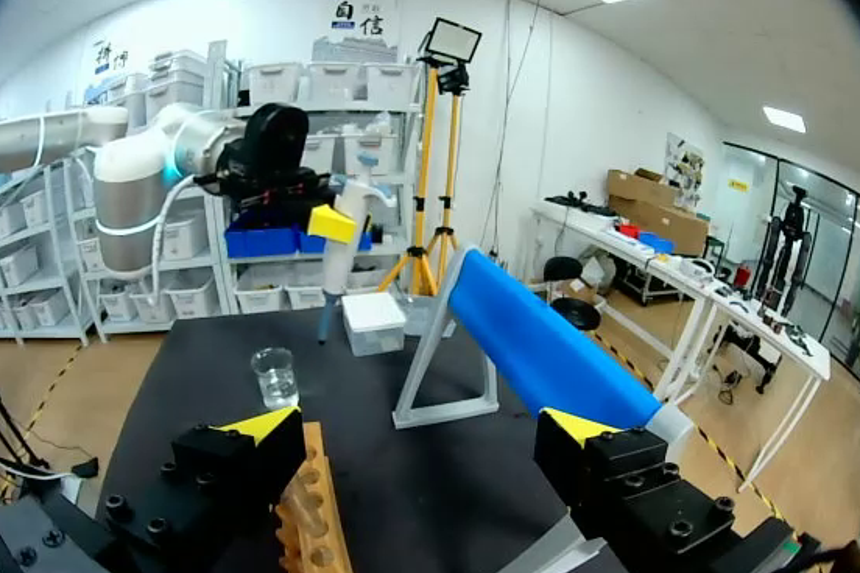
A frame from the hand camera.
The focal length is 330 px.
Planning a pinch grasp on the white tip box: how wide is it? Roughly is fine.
0.11 metres

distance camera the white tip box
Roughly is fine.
0.59 metres

